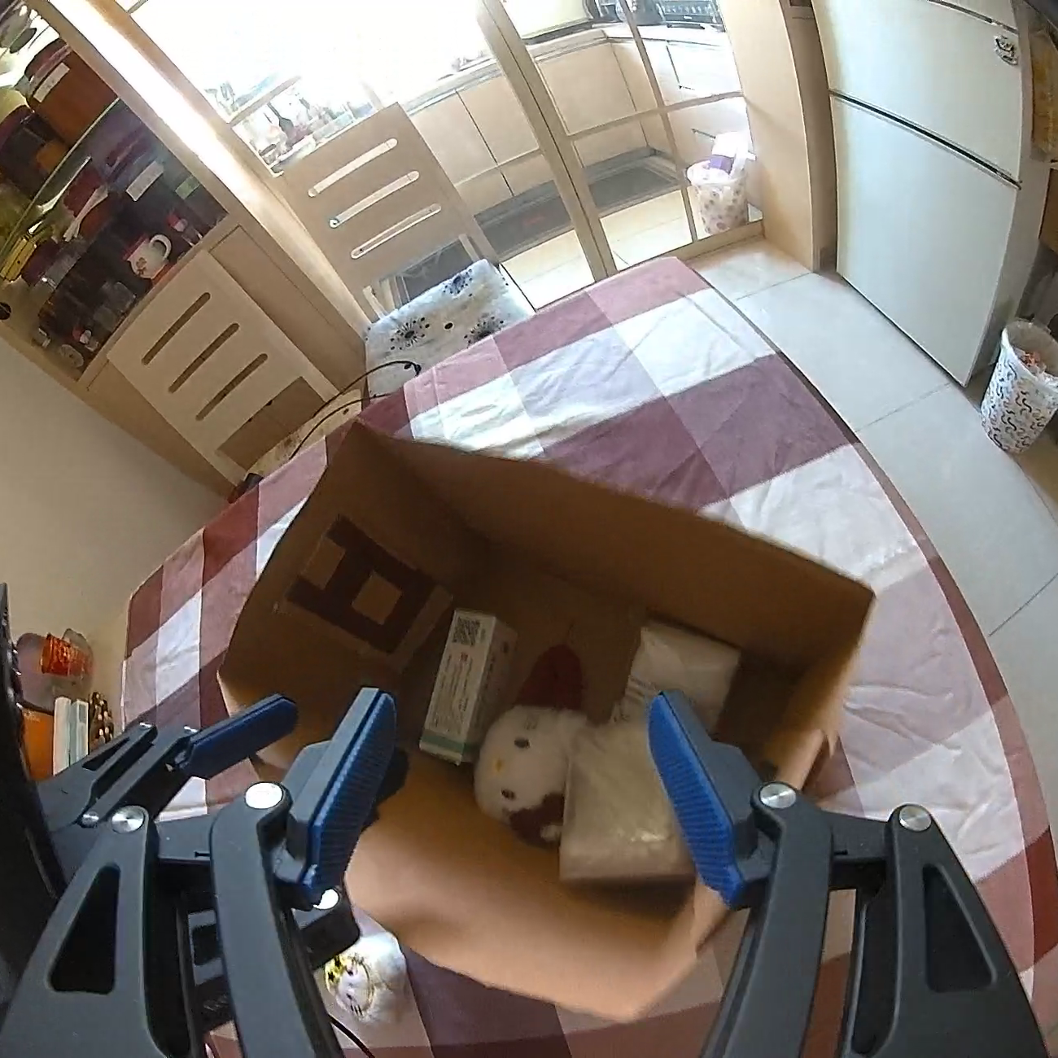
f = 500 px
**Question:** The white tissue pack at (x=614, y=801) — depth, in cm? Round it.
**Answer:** about 22cm

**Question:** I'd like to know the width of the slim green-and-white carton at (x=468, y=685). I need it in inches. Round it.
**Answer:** about 2in

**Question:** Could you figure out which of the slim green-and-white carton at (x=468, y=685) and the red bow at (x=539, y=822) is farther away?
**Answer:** the slim green-and-white carton

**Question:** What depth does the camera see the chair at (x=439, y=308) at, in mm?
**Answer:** about 1043mm

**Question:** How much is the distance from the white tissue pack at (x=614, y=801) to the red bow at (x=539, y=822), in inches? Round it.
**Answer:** about 2in

